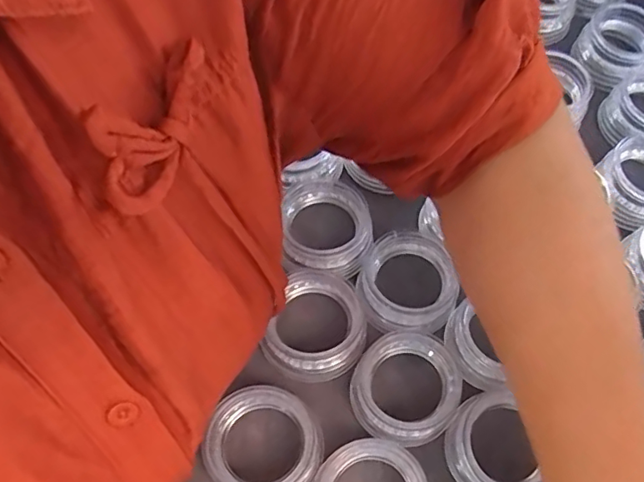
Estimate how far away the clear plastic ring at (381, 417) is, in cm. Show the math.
Opposite edges: (405, 331), (405, 447)
True size ~ 7.1 cm
Apparent size = 447 - 331 = 116 px
Focal length ~ 530 px
Depth = focal length * true size / apparent size = 530 * 7.1 / 116 = 32.4 cm
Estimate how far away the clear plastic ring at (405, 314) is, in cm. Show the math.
Opposite edges: (356, 282), (458, 282)
True size ~ 6.6 cm
Apparent size = 458 - 356 = 102 px
Depth = focal length * true size / apparent size = 530 * 6.6 / 102 = 34.3 cm
